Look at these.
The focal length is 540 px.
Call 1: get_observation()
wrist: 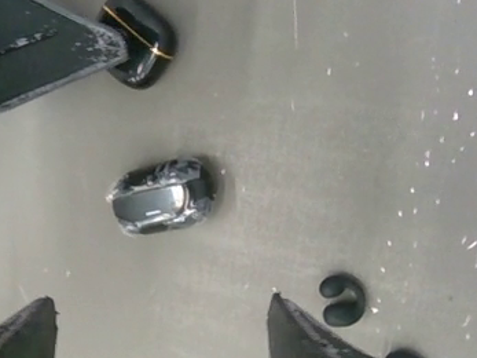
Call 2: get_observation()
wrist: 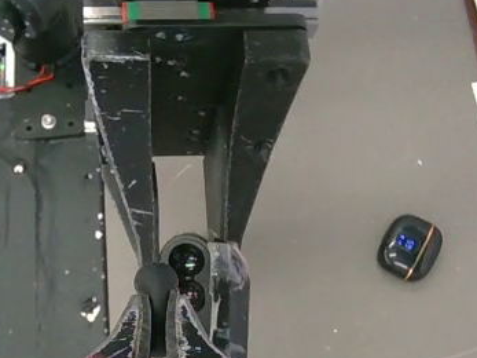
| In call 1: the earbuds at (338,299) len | 2.8 centimetres |
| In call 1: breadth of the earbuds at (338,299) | 1.8 centimetres |
